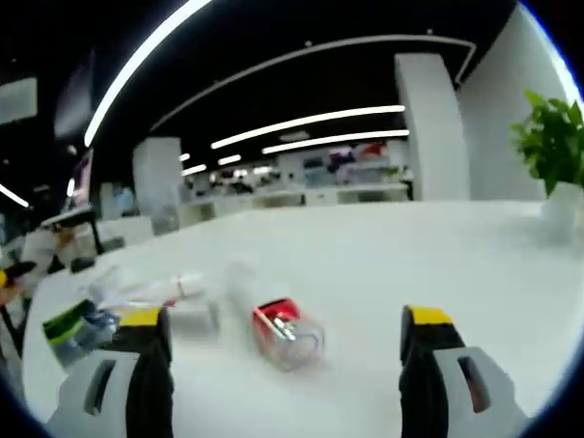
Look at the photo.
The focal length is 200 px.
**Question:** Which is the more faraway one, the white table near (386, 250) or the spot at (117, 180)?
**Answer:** I think the spot at (117, 180).

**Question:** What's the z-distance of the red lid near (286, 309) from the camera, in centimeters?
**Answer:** Roughly 15.6 cm from the viewpoint.

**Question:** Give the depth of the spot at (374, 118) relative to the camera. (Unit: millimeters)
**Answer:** It's roughly 4186 mm from the lens.

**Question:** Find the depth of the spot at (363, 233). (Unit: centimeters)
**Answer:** It's about 47.8 cm away.

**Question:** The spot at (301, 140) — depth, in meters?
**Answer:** I'd estimate 5.010 m.

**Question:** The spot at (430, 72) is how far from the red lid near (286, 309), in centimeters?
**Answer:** Roughly 313.4 cm.

